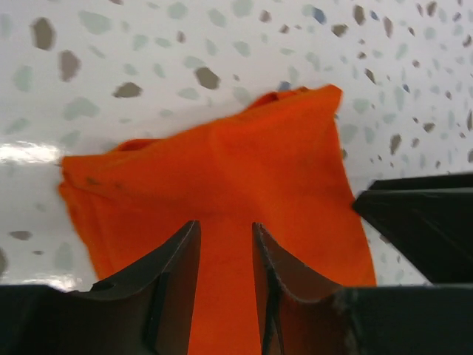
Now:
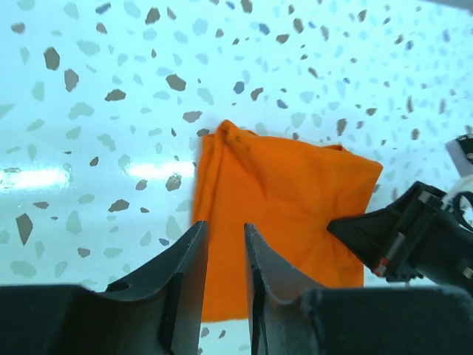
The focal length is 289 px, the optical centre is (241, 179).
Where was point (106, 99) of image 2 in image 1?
[115, 95]
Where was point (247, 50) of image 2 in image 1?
[298, 42]
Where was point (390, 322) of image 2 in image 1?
on the gripper
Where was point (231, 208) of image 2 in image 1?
hidden
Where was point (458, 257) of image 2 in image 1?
out of view
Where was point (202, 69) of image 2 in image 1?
[241, 62]
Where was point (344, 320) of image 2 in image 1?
on the gripper
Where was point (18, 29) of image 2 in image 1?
out of view
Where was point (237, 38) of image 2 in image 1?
[286, 26]
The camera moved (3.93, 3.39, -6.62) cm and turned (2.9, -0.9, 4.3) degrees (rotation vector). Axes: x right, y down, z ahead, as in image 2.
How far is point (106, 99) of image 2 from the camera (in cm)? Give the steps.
Match in image 1: (115, 95)
Lens distortion: small
Without the rotation = (115, 95) rotated by (-2.9, 0.9, -4.3) degrees = (117, 120)
Shift in y = 120 - 99 = 21 px
Pixels from centre = 120 - 179 = -59 px
Depth = (focal length * move down - pixels from centre * move ahead) / shift = (289 * 3.39 - (-59) * (-6.62)) / 21 = (979.71 - 390.58) / 21 = 589.13 / 21 = 28.1 cm
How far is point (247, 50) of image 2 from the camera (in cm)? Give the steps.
Match in image 1: (298, 42)
Lens distortion: small
Without the rotation = (298, 42) rotated by (-2.9, 0.9, -4.3) degrees = (292, 55)
Shift in x = 292 - 247 = 45 px
Pixels from centre = 292 - 241 = 51 px
Depth = (focal length * move right - pixels from centre * move ahead) / shift = (289 * 3.93 - 51 * (-6.62)) / 45 = (1135.77 - (-337.62)) / 45 = 1473.39 / 45 = 32.7 cm
